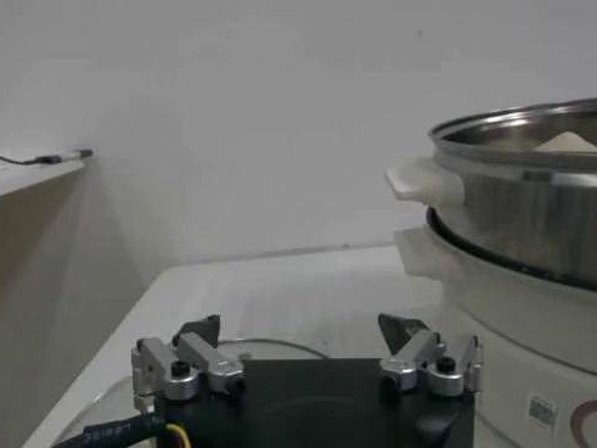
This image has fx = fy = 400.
Looking at this photo, what's the depth of pixel (x=27, y=235)? (Unit: m)
=> Approx. 0.739m
Find the distance between pixel (x=586, y=285) and the camera. (Unit: m)
=> Approx. 0.223m
Quick one: depth of pixel (x=68, y=26)? (Unit: m)
=> Approx. 0.627m
Which one is closer up, pixel (x=131, y=208) or pixel (x=291, y=29)?
=> Pixel (x=291, y=29)
Estimate the distance between the camera and pixel (x=34, y=213). (Unit: m)
=> Approx. 0.724m
What distance is pixel (x=224, y=73) from the camera at? (Unit: m)
=> Approx. 0.638m
